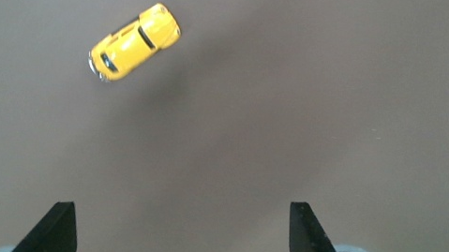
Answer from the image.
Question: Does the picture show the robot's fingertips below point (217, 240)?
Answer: No.

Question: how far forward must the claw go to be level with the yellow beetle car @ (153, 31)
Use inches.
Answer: Close to 9.8 in.

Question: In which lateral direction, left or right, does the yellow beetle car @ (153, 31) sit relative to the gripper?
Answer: left

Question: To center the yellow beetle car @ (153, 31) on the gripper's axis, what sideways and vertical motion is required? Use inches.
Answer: Shift 2.0 in left and 3.4 in up.

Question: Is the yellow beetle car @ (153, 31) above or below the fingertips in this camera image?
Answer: The yellow beetle car @ (153, 31) appears above the fingertips in the camera image.

